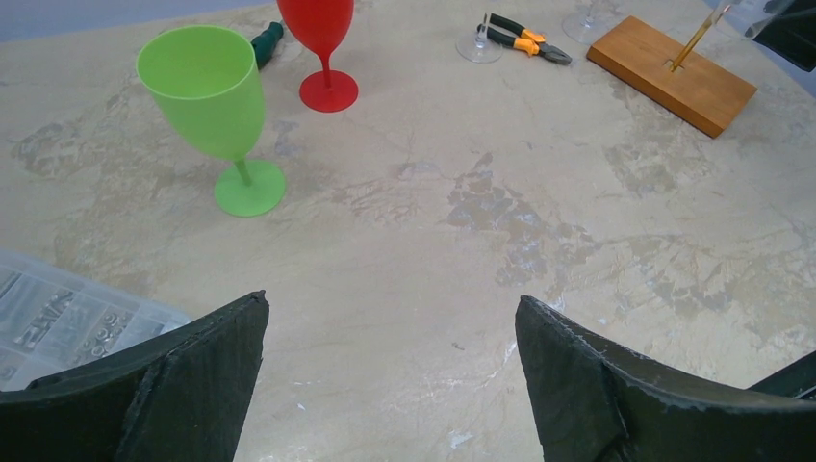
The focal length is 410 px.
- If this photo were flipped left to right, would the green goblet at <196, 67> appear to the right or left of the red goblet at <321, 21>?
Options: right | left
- right
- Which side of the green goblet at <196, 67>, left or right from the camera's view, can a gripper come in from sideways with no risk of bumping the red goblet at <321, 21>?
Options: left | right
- left
